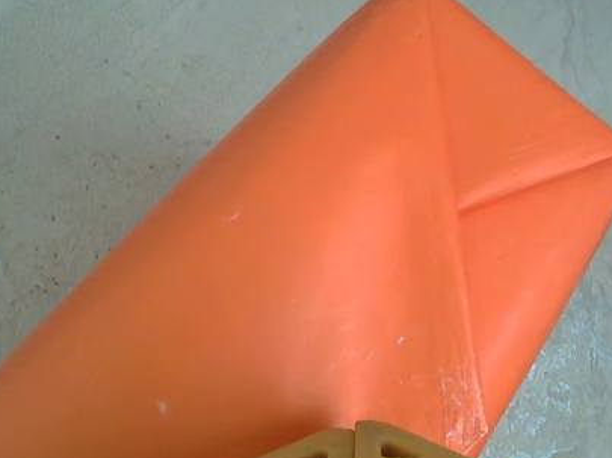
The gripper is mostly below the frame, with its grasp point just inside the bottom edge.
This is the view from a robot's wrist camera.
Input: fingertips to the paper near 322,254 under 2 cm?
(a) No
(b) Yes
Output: a
